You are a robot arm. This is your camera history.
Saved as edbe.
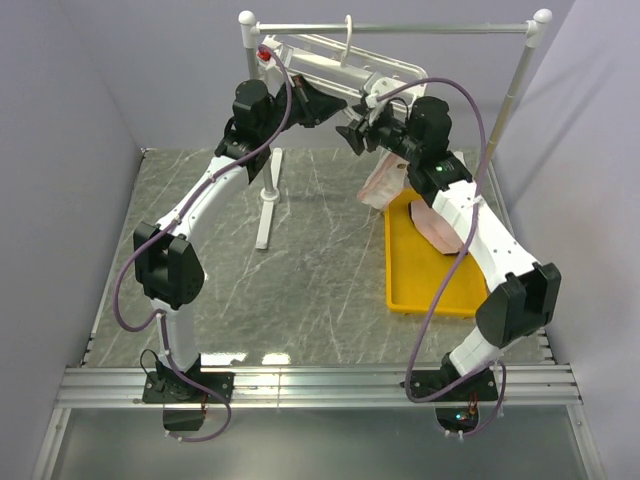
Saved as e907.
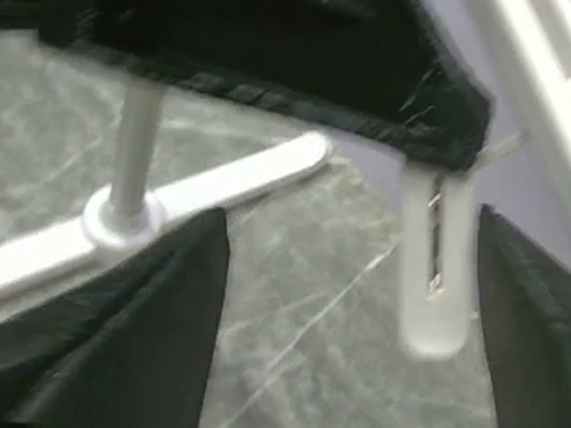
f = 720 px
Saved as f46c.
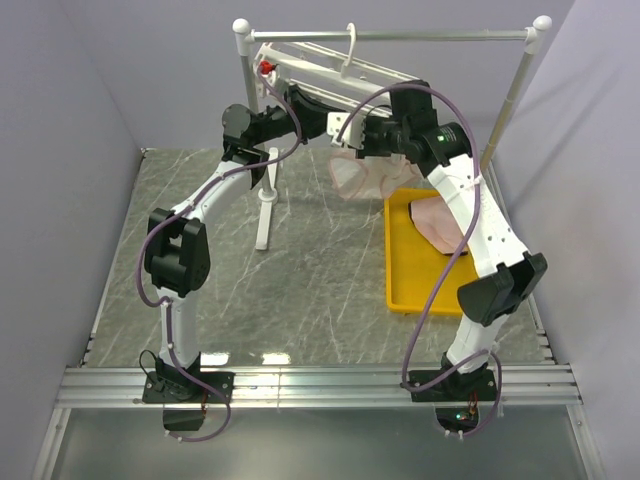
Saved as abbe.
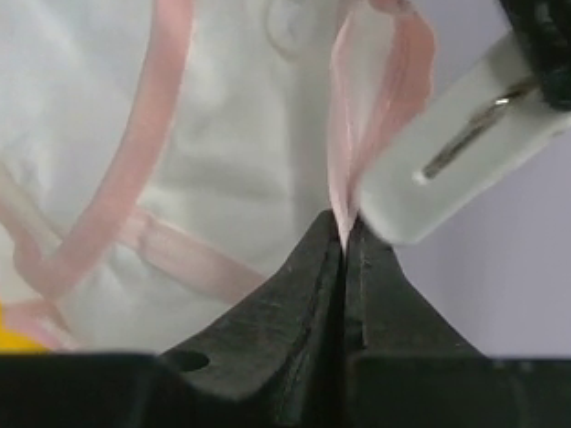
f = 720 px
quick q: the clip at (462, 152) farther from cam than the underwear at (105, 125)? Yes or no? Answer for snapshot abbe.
No
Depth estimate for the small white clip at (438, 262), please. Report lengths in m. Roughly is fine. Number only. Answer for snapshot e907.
0.15
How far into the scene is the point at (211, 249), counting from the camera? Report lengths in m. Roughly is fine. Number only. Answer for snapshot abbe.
0.17
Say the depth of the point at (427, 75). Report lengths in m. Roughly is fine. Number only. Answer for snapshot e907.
0.14
